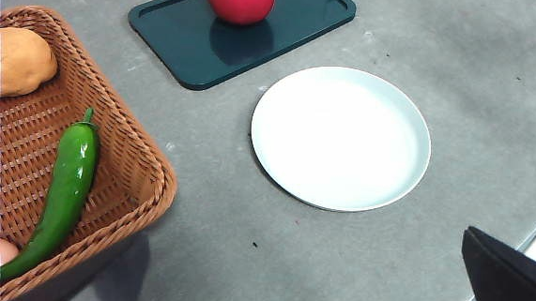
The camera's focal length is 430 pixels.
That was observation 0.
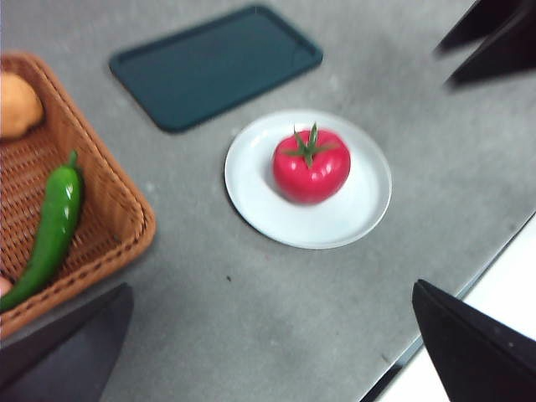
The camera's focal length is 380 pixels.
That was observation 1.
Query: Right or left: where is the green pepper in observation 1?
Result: Left.
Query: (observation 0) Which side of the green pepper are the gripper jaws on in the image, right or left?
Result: Right.
